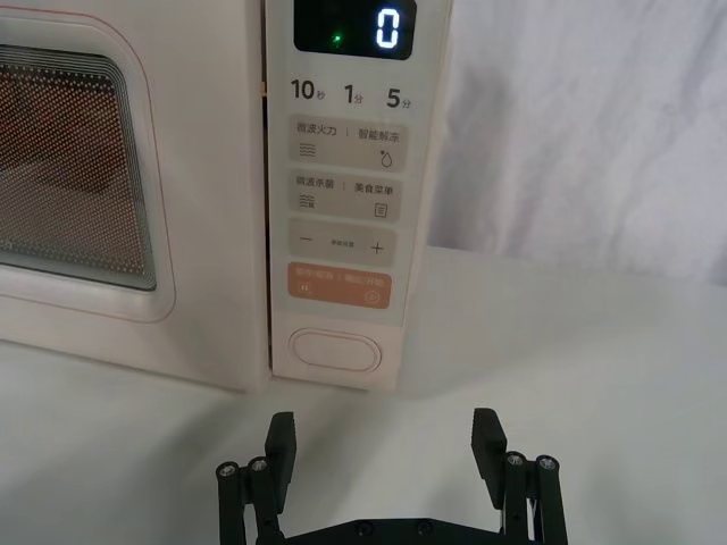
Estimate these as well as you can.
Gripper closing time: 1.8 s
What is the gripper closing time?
1.8 s

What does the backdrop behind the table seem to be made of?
It seems to be made of pale, wrinkled fabric.

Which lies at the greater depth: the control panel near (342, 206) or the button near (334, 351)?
It's the button.

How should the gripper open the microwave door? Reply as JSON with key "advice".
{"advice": "Press the large rounded button at the bottom of the panel gently, with the jaws closed, and keep clear of the door as it swings open."}

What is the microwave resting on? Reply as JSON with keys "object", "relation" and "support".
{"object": "microwave", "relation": "on", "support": "white surface"}

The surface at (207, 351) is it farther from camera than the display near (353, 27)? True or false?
True.

